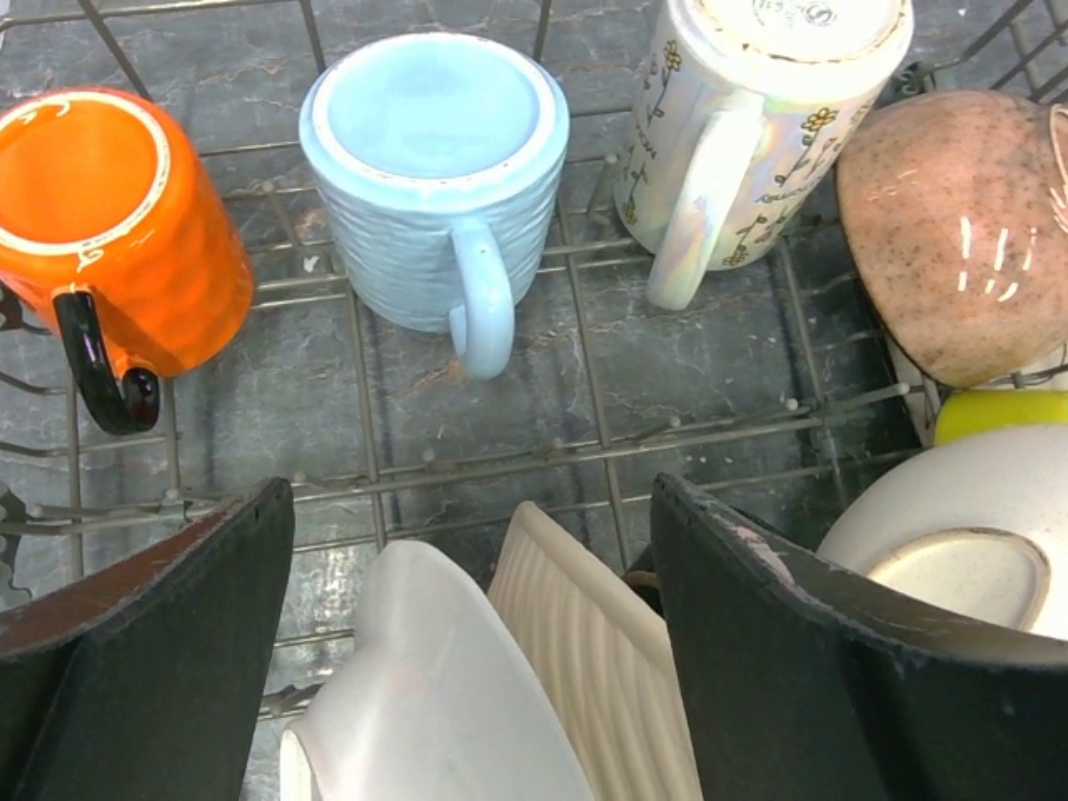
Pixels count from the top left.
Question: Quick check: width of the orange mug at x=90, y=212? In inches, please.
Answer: 3.1in.

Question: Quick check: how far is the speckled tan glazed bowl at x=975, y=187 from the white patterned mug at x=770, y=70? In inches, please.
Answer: 3.7in.

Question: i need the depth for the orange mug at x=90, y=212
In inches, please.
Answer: 9.9in.

